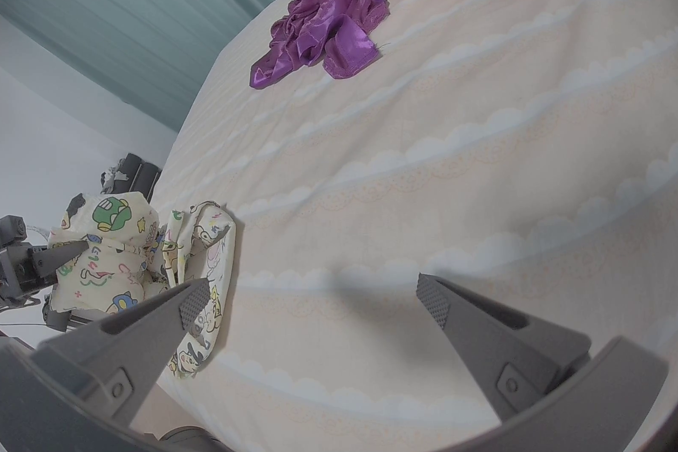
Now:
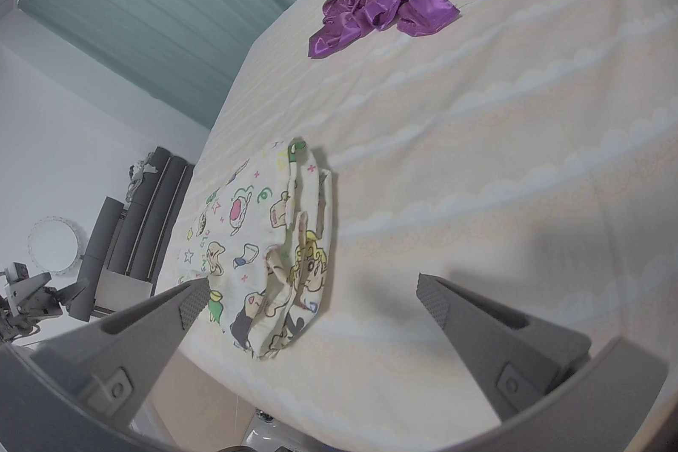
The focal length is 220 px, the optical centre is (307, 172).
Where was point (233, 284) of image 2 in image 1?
hidden
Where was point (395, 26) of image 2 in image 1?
[322, 63]
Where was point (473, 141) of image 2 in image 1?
[346, 217]
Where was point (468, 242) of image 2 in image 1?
[319, 319]
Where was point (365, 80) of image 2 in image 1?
[283, 125]
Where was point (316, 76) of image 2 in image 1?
[251, 109]
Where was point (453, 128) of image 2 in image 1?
[333, 199]
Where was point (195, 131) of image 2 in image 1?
[167, 136]
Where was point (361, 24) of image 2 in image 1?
[292, 58]
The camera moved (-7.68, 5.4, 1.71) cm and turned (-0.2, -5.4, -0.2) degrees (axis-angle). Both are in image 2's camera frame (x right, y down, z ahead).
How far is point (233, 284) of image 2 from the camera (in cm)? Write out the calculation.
In image 1: hidden, so can't triangulate
Depth by eye ≈ 19.0 cm
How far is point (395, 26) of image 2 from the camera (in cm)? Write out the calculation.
In image 1: (322, 63)
Lens distortion: too large to triangulate
Depth by eye ≈ 26.6 cm
